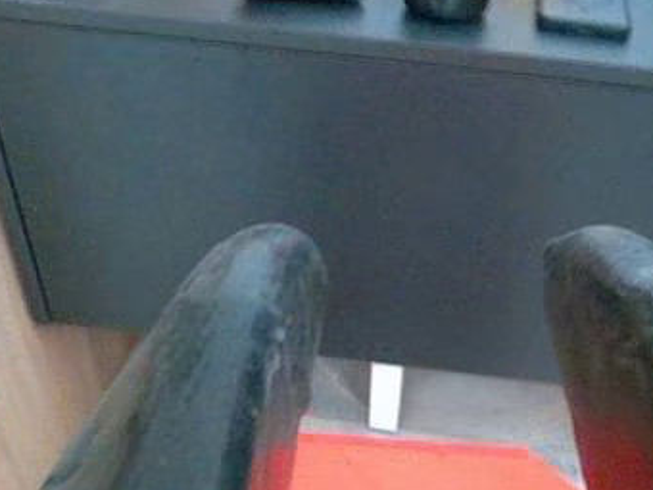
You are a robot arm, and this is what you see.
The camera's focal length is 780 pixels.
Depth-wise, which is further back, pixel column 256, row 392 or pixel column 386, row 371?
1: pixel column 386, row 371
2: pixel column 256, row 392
1: pixel column 386, row 371
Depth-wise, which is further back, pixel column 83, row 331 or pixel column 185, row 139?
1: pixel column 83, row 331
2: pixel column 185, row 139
1: pixel column 83, row 331
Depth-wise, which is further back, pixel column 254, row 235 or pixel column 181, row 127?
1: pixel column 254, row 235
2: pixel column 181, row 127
2: pixel column 181, row 127
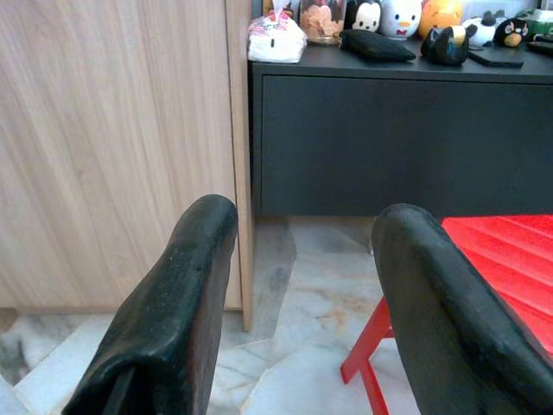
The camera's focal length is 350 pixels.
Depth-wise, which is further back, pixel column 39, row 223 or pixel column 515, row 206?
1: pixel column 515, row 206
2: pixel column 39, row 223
1: pixel column 515, row 206
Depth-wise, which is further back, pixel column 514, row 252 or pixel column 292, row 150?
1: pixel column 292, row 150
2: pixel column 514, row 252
1: pixel column 292, row 150
